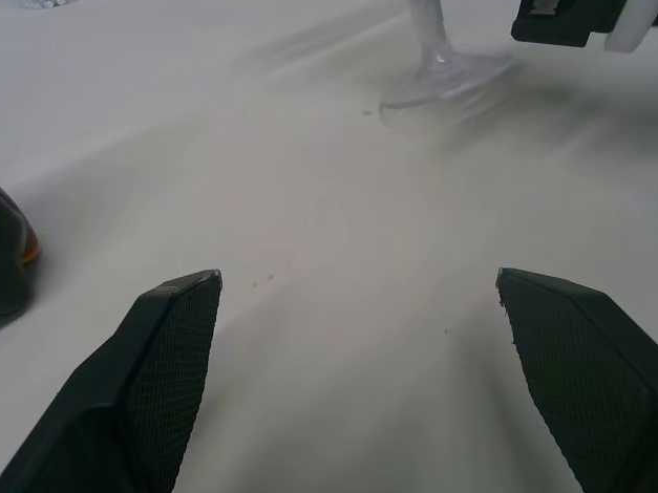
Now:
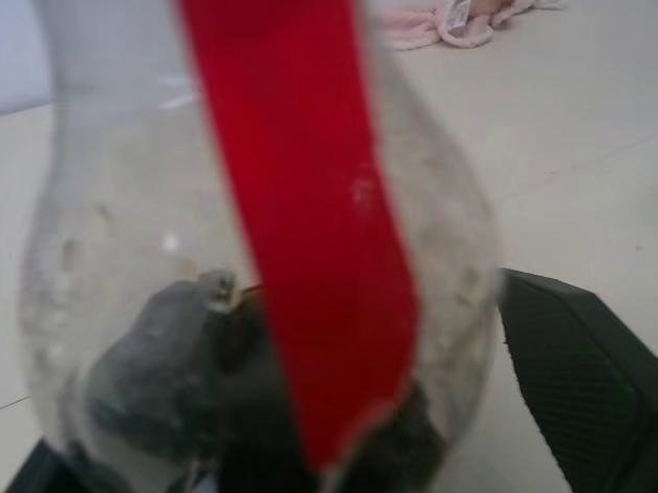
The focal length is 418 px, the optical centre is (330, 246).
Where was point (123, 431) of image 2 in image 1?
out of view
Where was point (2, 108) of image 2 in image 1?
out of view
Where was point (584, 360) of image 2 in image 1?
on the gripper
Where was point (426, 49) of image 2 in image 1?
out of view
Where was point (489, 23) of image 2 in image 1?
out of view
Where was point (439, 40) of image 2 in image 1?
out of view
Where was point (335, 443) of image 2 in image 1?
out of view
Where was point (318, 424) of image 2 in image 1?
out of view
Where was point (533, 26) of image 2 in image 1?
out of view
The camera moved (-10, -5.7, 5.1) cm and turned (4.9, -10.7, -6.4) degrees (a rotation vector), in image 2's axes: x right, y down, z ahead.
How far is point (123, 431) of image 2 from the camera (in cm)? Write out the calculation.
In image 1: out of view, so can't triangulate
Estimated depth ≈ 6.1 cm
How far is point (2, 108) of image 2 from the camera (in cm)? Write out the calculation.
In image 1: out of view, so can't triangulate
Estimated depth ≈ 41.3 cm
